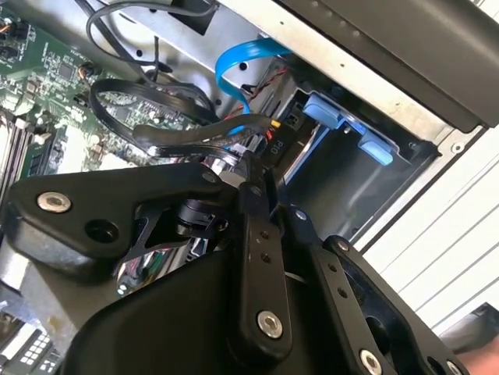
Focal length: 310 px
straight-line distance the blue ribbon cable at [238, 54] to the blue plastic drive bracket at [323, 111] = 4.4 centimetres
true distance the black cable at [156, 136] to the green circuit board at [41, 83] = 21.9 centimetres
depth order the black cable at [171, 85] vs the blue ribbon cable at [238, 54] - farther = the black cable
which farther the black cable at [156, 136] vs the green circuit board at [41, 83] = the green circuit board
